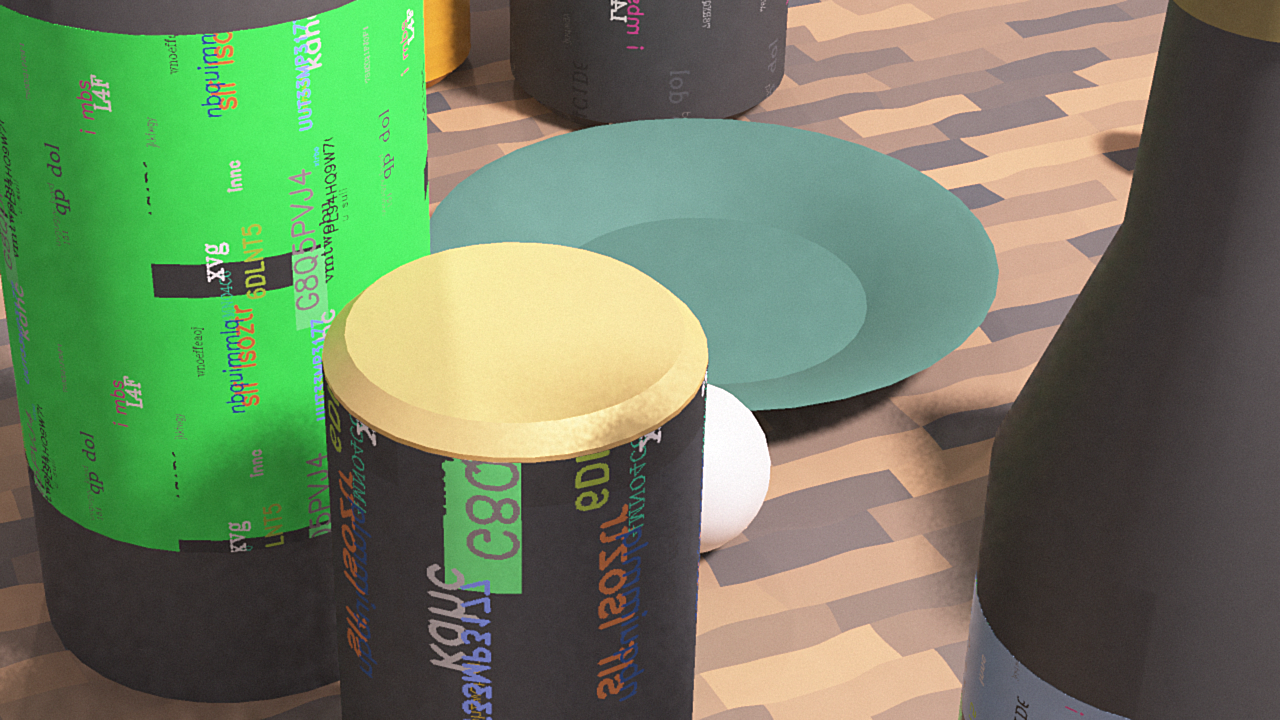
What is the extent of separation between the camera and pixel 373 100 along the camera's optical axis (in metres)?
0.462

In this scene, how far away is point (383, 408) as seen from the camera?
39.8cm

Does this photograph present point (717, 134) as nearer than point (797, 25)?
Yes

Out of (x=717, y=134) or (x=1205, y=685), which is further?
(x=717, y=134)

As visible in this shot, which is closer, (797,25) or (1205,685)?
(1205,685)

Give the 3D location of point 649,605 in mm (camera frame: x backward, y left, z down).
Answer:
(-419, -2, 42)

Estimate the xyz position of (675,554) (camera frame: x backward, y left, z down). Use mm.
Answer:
(-421, -6, 34)

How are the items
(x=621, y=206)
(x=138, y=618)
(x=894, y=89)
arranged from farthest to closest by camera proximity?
1. (x=894, y=89)
2. (x=621, y=206)
3. (x=138, y=618)

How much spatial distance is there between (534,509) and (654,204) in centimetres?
30.3

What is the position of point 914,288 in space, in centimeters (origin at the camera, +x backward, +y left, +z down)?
(-64.7, -7.3, -1.9)

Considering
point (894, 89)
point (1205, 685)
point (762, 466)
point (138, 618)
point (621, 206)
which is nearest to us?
point (1205, 685)

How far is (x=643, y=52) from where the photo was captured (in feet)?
2.358

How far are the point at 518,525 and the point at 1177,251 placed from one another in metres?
0.125

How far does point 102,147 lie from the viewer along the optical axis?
1.467 ft

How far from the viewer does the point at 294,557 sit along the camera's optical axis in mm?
501

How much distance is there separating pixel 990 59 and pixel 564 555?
0.428 metres

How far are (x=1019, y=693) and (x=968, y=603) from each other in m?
0.195

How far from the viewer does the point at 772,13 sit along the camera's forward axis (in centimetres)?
73.5

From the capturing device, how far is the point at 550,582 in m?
0.405

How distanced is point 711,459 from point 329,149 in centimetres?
12.7

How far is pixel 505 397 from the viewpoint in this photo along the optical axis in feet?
1.306

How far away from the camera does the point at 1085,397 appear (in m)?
0.337

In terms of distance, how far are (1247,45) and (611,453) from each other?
133mm
